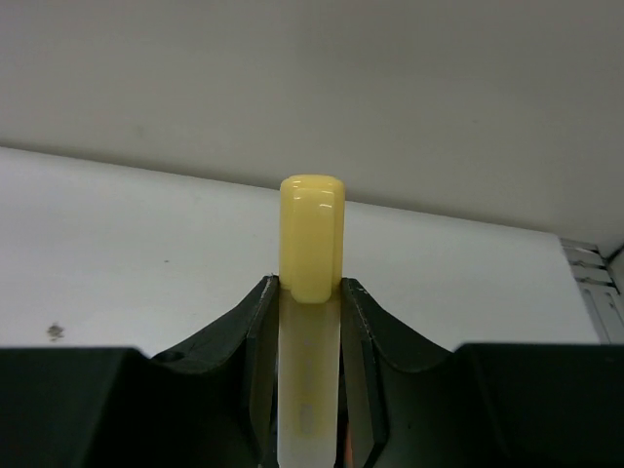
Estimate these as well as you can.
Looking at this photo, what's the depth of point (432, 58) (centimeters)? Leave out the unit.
40.2

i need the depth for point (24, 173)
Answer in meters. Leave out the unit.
0.531

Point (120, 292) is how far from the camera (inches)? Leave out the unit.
17.0

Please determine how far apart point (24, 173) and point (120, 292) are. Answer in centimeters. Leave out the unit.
25.9

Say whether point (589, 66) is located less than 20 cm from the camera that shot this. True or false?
false

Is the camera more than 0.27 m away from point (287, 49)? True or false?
true

